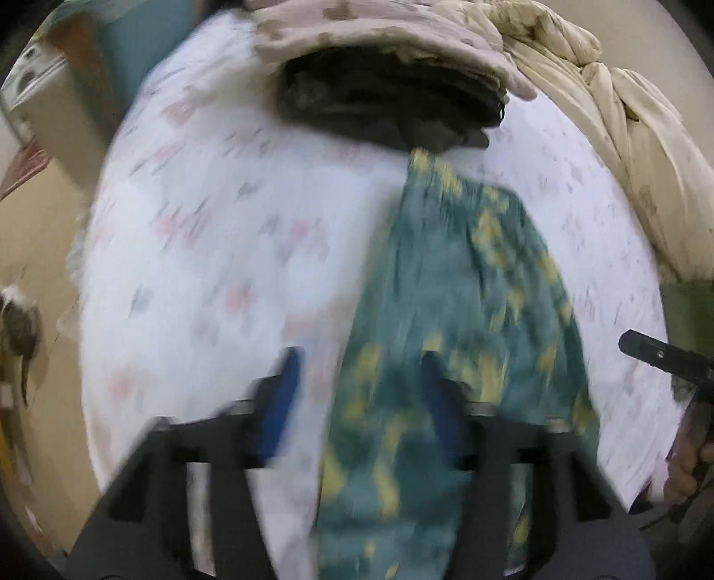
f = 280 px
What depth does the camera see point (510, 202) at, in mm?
243
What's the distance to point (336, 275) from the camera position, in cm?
20.1
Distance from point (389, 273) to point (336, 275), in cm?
3.9
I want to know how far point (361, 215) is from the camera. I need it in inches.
8.8
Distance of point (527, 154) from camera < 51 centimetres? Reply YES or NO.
YES
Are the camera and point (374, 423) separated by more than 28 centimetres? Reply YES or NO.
NO
